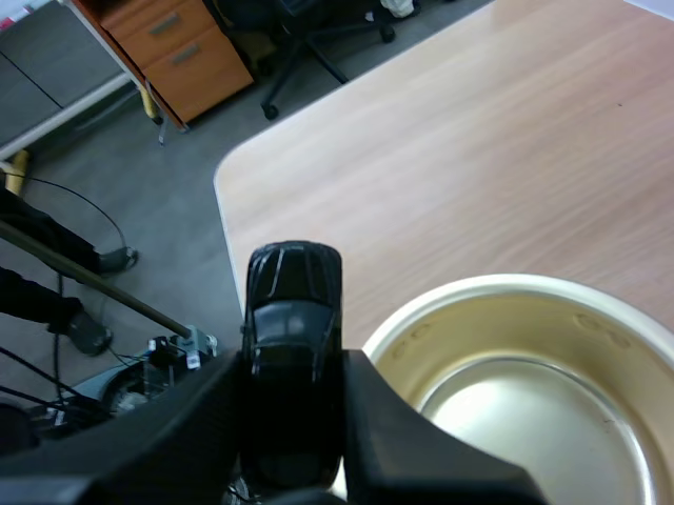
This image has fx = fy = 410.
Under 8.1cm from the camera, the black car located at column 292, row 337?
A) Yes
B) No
B
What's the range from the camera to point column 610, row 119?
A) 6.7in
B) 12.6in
B
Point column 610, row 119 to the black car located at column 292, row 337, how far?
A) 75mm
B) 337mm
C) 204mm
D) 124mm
B
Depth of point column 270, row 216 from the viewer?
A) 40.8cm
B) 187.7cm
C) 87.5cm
A
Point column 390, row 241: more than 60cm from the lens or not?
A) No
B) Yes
A
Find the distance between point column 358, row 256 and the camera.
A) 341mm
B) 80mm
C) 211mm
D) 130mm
A
